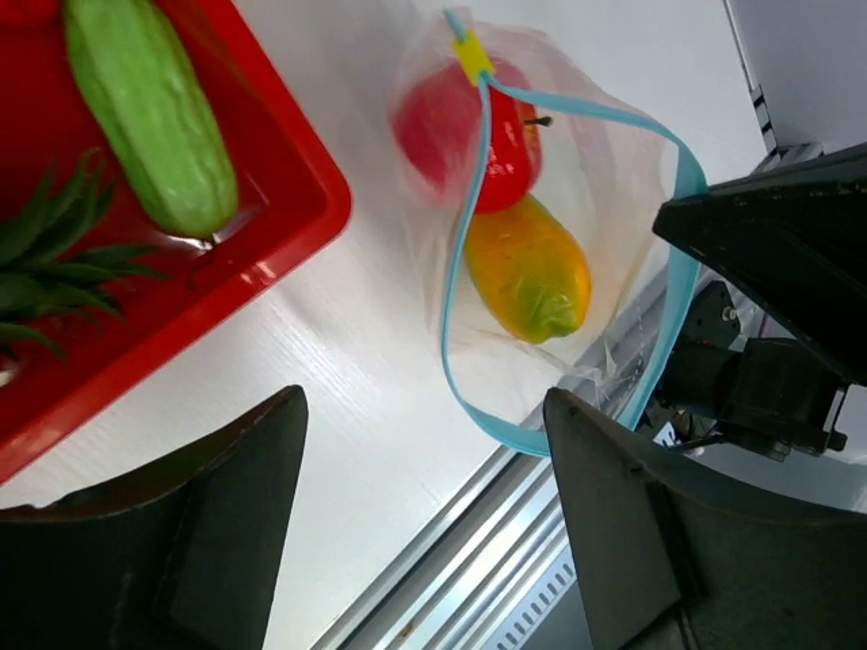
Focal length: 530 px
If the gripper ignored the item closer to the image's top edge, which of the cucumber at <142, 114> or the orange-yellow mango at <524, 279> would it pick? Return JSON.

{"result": "the orange-yellow mango"}

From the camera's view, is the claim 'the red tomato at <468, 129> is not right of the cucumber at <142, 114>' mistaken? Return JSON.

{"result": "yes"}

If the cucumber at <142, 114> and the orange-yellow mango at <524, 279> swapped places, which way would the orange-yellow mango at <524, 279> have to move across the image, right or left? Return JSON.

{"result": "left"}

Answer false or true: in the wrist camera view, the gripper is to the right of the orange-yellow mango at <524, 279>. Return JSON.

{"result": "false"}

